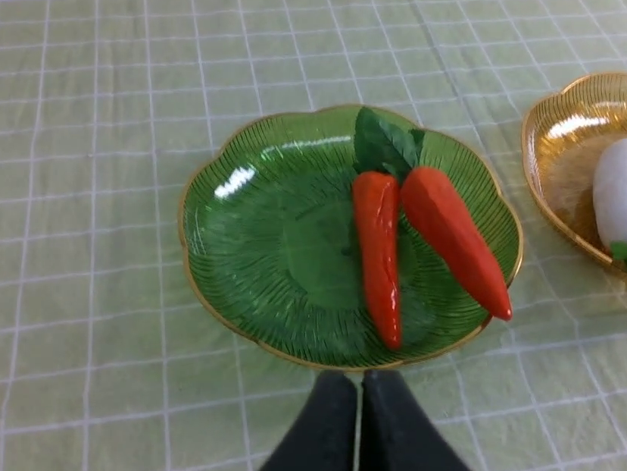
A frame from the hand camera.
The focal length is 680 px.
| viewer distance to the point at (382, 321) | 0.466 m |
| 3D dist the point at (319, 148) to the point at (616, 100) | 0.285 m |
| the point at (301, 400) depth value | 0.450 m |
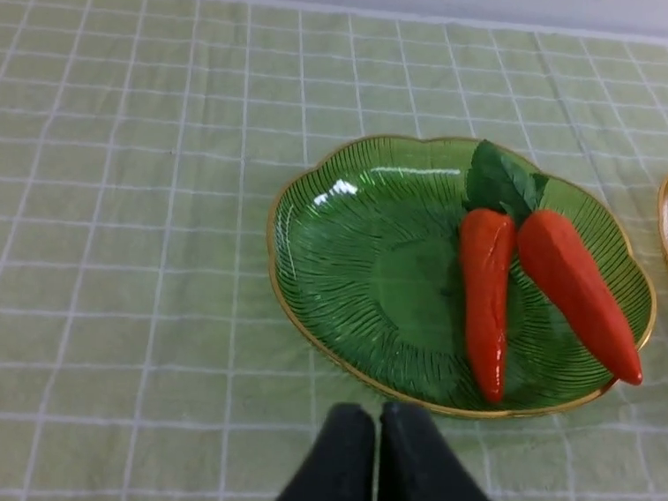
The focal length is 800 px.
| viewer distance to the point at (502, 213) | 0.548 m |
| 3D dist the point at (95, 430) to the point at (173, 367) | 0.057 m |
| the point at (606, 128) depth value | 0.709 m |
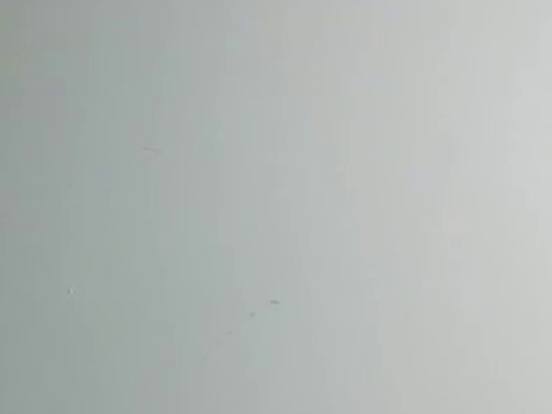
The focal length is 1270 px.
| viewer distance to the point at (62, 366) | 0.385 m |
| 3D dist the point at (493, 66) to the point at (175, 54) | 0.113 m |
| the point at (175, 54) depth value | 0.427 m |
